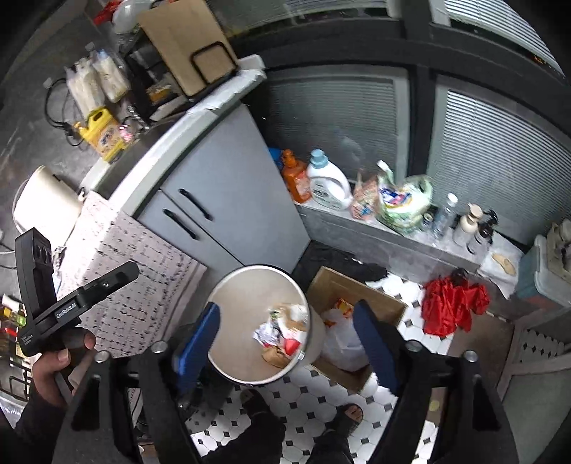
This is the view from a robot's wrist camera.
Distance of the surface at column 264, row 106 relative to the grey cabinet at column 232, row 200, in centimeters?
38.4 cm
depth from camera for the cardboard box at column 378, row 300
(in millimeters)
633 mm
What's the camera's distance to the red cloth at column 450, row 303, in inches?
26.3 in
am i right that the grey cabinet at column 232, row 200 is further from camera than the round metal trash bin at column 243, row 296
Yes
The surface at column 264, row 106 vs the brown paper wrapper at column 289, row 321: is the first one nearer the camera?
No
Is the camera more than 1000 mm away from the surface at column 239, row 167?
No
